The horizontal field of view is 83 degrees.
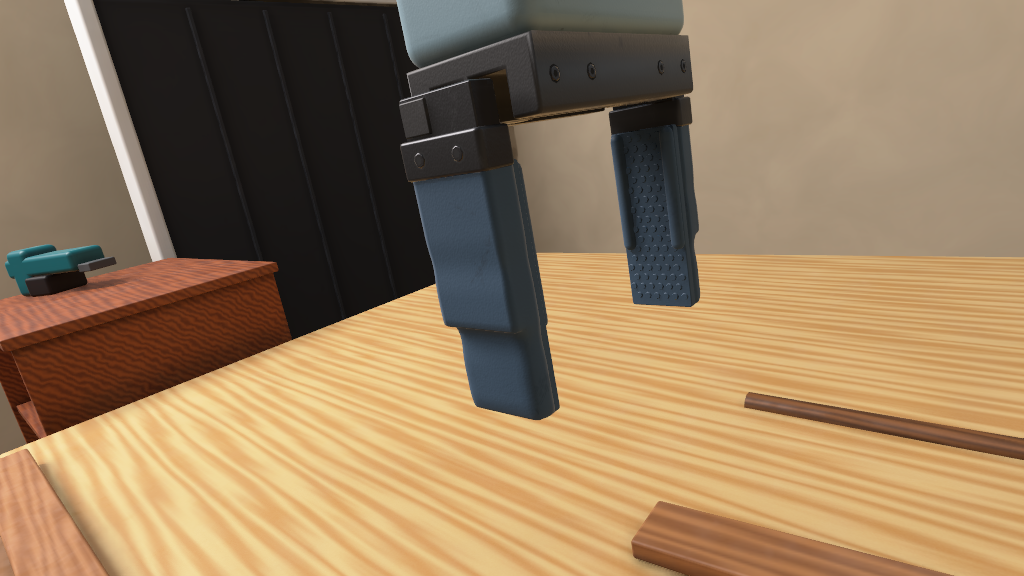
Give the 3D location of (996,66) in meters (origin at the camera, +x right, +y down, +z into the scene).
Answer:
(1.526, -0.697, 1.826)

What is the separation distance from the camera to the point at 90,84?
7.473 ft

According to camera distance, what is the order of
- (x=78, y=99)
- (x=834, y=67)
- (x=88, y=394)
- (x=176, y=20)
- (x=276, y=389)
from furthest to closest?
(x=78, y=99) > (x=834, y=67) > (x=176, y=20) > (x=88, y=394) > (x=276, y=389)

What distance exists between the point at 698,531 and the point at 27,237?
261.3cm

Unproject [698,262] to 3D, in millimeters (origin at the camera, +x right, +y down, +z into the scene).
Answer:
(430, -59, 1338)

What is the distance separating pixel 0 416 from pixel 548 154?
257.8 centimetres

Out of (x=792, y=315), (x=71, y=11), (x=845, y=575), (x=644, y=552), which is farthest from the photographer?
(x=71, y=11)

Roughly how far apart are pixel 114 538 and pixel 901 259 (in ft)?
4.323

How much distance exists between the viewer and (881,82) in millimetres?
2036

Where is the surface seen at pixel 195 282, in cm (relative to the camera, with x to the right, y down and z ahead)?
(-67.4, -1.2, 123.5)

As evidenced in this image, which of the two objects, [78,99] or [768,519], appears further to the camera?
[78,99]

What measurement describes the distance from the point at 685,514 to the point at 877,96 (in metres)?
2.122

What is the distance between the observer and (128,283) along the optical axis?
140.6 cm

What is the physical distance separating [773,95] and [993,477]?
2.093m

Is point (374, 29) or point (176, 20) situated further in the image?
point (374, 29)

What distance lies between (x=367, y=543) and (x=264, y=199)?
6.340ft

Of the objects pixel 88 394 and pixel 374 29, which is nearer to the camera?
pixel 88 394

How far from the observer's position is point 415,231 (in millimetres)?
2748

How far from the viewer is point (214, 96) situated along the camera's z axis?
206.1 cm

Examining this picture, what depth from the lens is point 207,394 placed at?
105.2 centimetres

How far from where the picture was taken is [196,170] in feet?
6.691

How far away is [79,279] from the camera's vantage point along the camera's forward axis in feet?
4.933

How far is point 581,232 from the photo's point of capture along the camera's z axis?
3111 mm
